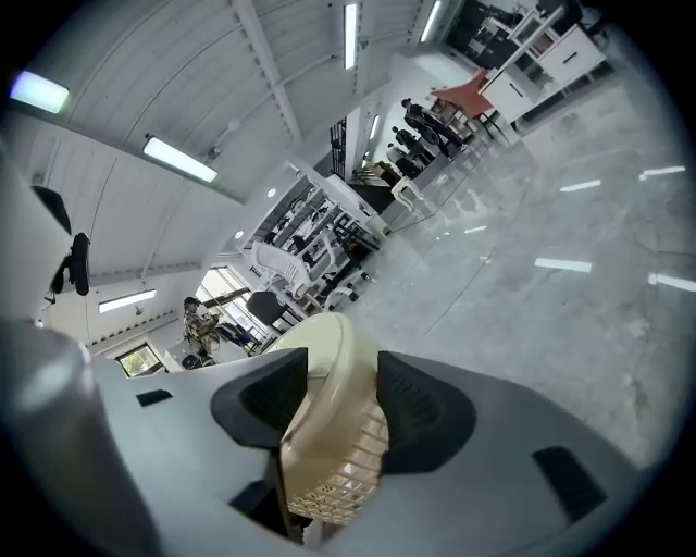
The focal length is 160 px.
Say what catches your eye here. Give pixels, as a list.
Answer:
- wastebasket (325, 435)

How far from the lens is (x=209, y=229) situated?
2903 millimetres

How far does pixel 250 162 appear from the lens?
2477 millimetres

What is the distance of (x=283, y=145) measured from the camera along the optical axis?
8.859 ft

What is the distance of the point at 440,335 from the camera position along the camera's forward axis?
38.0cm

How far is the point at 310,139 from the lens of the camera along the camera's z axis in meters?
2.995

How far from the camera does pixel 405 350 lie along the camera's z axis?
0.446 metres

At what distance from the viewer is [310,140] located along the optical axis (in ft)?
9.882

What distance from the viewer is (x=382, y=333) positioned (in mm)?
627
